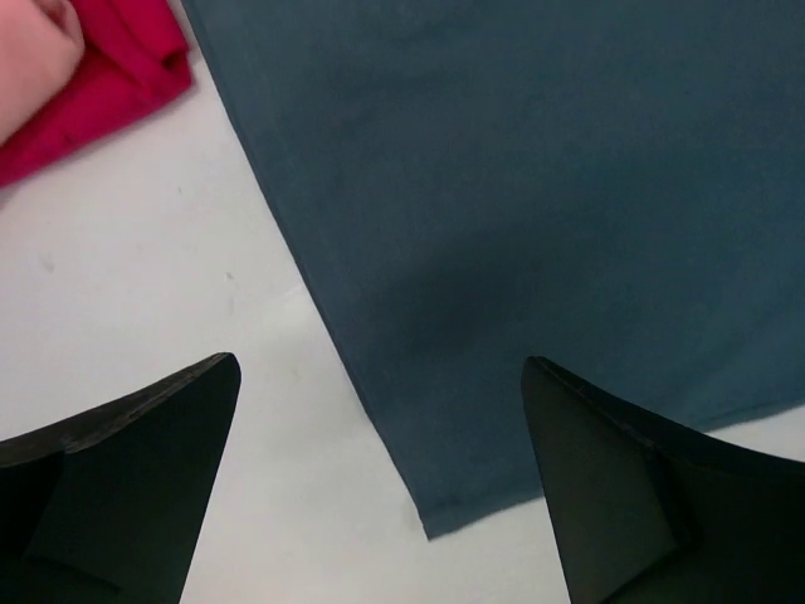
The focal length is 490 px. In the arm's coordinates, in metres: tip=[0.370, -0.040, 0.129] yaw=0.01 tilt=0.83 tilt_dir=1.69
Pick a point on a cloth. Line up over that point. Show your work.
Cloth: pixel (132, 69)
Going straight down, the gripper lands at: (413, 329)
Gap right in the picture ≈ -0.131 m
Gap up in the picture ≈ 0.125 m
Picture right, in the arm's axes = (cos(yaw), sin(yaw)) = (cos(0.01), sin(0.01)) = (1.000, 0.010)
Picture up, in the arm's axes = (-sin(yaw), cos(yaw)) = (-0.010, 1.000)
Move = gap right × picture right + gap up × picture up = -0.131 × (1.000, 0.010) + 0.125 × (-0.010, 1.000) = (-0.132, 0.124) m
Goal = tip + move = (0.370, -0.040) + (-0.132, 0.124) = (0.238, 0.084) m
Distance to move = √((-0.132)² + 0.124²) = 0.181 m
Lined up already (within 0.02 m)? 0.181 ≥ 0.02, so no
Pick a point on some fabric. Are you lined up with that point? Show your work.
Fabric: pixel (505, 181)
Going straight down, the gripper lands at: (413, 329)
Gap right in the picture ≈ 0.046 m
Gap up in the picture ≈ 0.075 m
Picture right, in the arm's axes = (cos(yaw), sin(yaw)) = (cos(0.01), sin(0.01)) = (1.000, 0.010)
Picture up, in the arm's axes = (-sin(yaw), cos(yaw)) = (-0.010, 1.000)
Move = gap right × picture right + gap up × picture up = 0.046 × (1.000, 0.010) + 0.075 × (-0.010, 1.000) = (0.045, 0.075) m
Goal = tip + move = (0.370, -0.040) + (0.045, 0.075) = (0.415, 0.035) m
Distance to move = √(0.045² + 0.075²) = 0.087 m
Lined up (within 0.02 m)? 0.087 ≥ 0.02, so no
